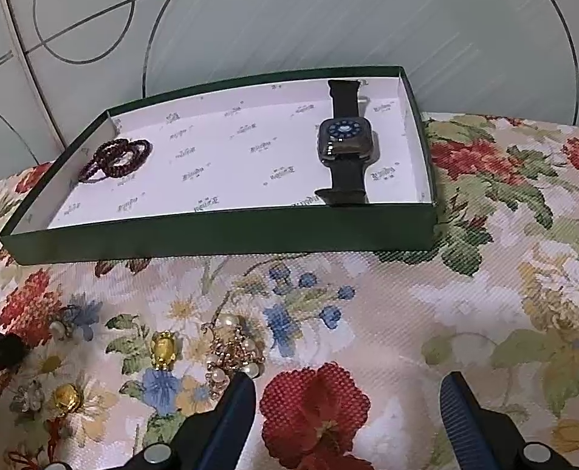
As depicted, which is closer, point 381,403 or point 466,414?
point 466,414

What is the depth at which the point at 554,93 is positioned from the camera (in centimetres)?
30.7

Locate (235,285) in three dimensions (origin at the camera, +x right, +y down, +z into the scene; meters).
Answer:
(-0.030, 0.027, 0.203)

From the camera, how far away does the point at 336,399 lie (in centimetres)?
14.6

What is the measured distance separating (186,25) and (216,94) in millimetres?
83

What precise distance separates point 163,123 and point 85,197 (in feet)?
0.406

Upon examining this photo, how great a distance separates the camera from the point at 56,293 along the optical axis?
0.749 ft

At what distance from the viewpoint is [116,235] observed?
21.7cm

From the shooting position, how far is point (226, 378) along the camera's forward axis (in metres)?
0.162

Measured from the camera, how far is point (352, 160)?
25.4 centimetres

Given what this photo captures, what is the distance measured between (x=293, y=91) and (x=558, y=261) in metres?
0.274

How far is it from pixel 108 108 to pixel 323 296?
375 millimetres

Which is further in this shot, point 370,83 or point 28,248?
point 370,83

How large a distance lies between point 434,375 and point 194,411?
0.359 feet

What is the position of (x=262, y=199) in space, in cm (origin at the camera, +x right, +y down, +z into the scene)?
(-1.8, -2.4, 25.1)

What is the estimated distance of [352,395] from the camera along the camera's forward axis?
0.146m

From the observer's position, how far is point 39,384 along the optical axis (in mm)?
176

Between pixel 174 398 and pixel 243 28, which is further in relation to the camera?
pixel 243 28

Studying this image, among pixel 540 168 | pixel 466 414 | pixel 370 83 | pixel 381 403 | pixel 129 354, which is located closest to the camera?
pixel 466 414

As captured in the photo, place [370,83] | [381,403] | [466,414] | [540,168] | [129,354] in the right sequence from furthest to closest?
[370,83] → [540,168] → [129,354] → [381,403] → [466,414]

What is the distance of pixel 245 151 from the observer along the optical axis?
0.991ft

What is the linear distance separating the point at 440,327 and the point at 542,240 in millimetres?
94

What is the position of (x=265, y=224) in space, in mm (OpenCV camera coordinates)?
(-13, -6, 196)
